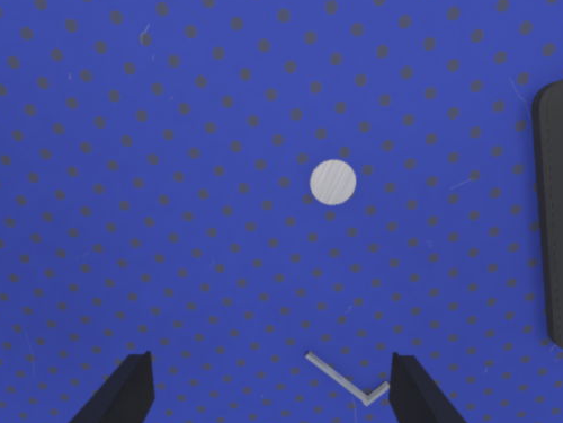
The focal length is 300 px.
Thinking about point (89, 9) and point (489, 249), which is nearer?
point (89, 9)

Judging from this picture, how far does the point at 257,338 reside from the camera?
0.191 meters

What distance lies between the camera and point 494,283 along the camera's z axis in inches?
7.06

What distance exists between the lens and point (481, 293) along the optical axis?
0.594 ft

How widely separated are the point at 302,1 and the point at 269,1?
0.050ft

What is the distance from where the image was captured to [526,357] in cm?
19.3

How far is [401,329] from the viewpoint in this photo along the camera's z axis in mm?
189

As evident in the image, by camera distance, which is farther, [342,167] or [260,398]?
[260,398]

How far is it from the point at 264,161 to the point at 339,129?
0.140 feet

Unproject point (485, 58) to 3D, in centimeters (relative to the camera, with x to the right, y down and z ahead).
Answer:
(9.9, -7.4, 14.7)

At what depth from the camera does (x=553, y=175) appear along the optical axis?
0.503 feet

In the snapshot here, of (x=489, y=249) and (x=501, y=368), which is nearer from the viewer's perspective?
(x=489, y=249)

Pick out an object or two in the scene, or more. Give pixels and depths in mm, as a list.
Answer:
- hex key (347, 384): 195 mm
- coin (332, 182): 162 mm

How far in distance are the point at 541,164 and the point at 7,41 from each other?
0.272 meters

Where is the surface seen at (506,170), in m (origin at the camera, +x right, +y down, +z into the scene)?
(0.119, -0.022, 0.161)

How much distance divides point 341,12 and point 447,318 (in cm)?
18.0

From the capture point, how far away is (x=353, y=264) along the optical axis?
17.7cm

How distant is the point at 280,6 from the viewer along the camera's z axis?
14.2 centimetres
